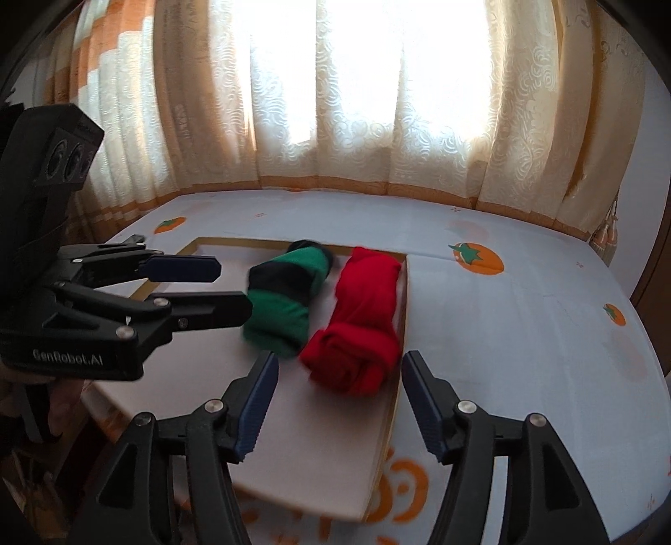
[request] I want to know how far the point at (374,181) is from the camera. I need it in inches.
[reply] 19.7 in.
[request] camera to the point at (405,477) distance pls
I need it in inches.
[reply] 5.0 in.
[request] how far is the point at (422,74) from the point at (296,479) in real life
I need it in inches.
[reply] 22.0 in.
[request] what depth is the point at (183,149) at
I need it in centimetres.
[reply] 55.3 cm.
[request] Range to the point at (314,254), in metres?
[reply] 0.244 m.
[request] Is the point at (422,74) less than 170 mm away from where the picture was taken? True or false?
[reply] False.
